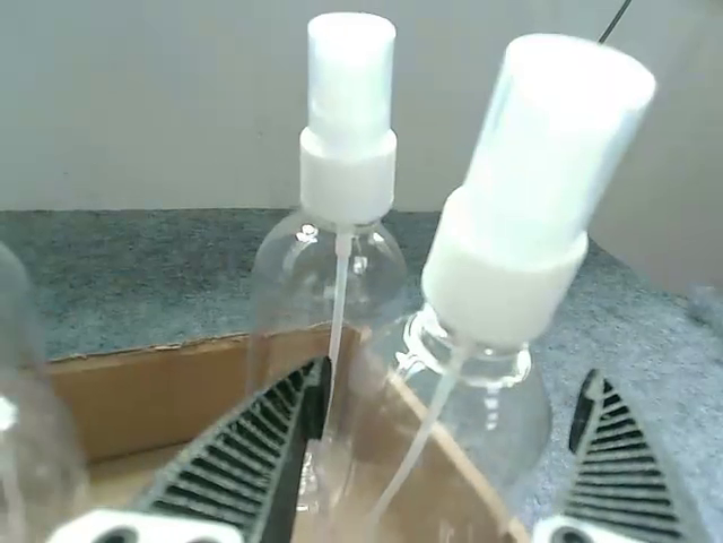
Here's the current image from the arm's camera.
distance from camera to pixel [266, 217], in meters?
0.346 m
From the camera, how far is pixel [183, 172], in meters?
0.325 m
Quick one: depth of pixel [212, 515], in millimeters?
79 mm
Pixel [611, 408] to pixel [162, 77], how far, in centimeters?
29.0 cm
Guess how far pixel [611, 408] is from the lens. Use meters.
0.101 m
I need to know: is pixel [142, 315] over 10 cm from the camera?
yes
